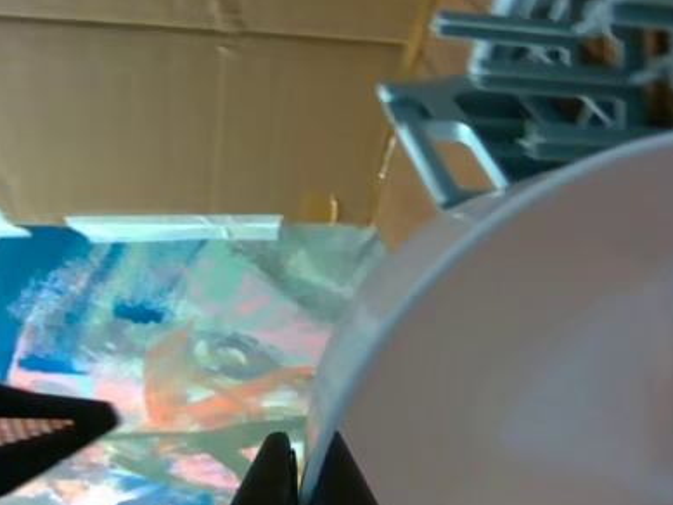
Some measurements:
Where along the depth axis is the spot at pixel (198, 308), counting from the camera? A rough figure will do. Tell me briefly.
The z-distance from the camera to the spot at pixel (198, 308) is 0.69 m.
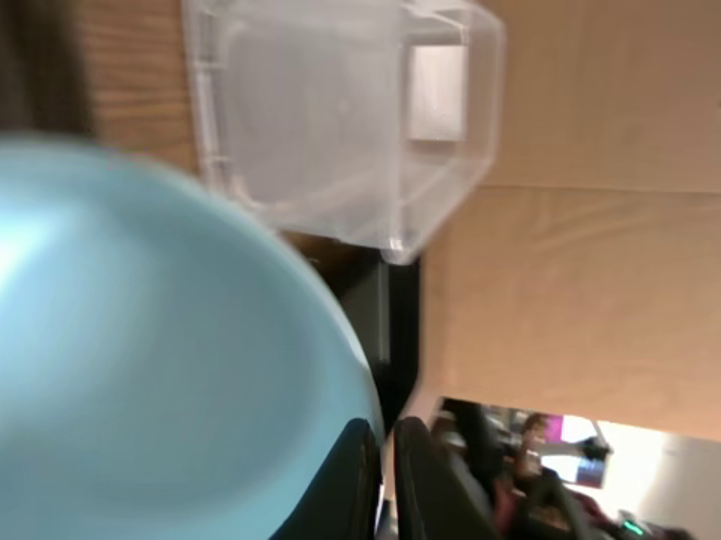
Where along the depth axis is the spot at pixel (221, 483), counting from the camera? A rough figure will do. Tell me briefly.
The z-distance from the camera to the spot at pixel (221, 483) is 0.13 m.
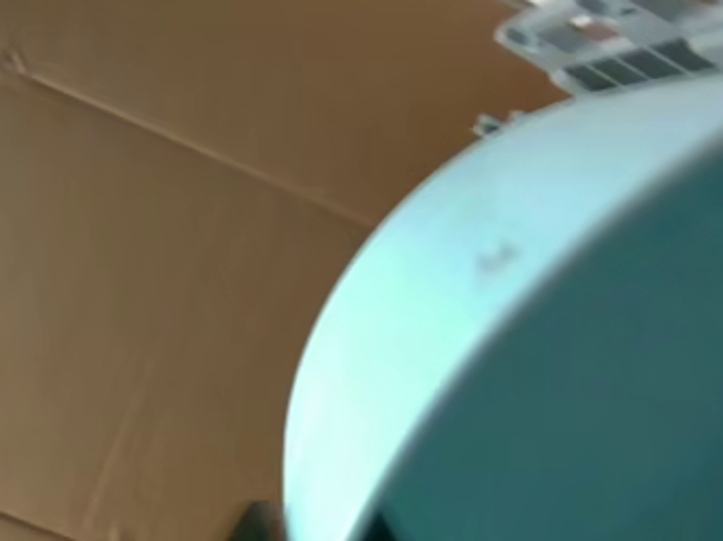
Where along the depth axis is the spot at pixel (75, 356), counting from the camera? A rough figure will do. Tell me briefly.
The z-distance from the camera to the spot at pixel (75, 356) is 0.59 m.
